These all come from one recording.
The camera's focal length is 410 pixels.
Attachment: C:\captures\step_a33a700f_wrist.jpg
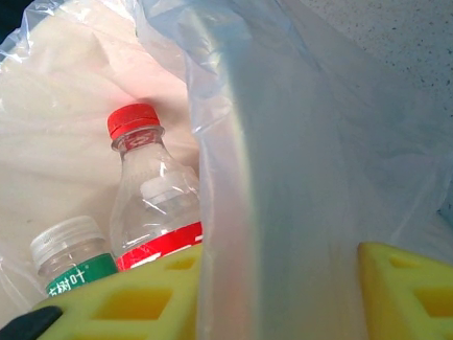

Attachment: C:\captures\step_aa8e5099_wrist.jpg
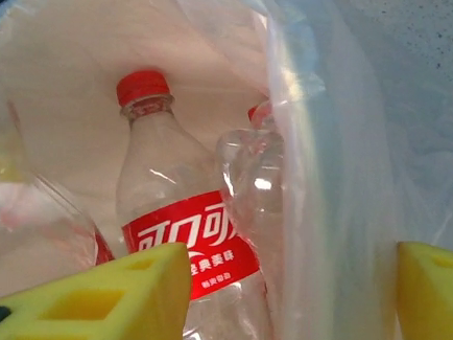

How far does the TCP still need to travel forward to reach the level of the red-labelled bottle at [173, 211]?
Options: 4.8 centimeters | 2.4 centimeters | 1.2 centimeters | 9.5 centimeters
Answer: 9.5 centimeters
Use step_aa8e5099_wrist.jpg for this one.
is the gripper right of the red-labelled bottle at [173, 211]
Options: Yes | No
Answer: Yes
